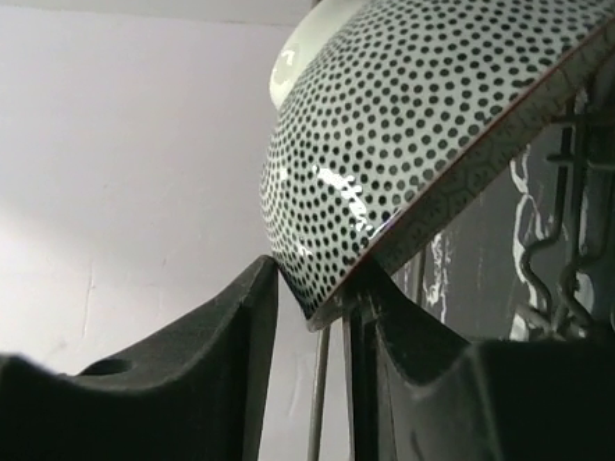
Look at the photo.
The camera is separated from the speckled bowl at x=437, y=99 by 10.0 centimetres.
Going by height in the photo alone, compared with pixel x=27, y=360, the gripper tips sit higher.
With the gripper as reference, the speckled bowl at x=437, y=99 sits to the right.
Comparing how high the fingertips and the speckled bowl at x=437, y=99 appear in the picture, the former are lower.
